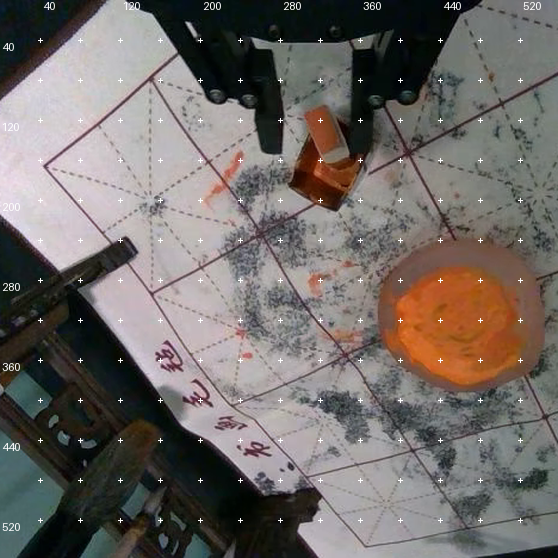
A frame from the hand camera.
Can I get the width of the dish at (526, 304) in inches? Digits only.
3.6

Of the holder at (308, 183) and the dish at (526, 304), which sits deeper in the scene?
dish

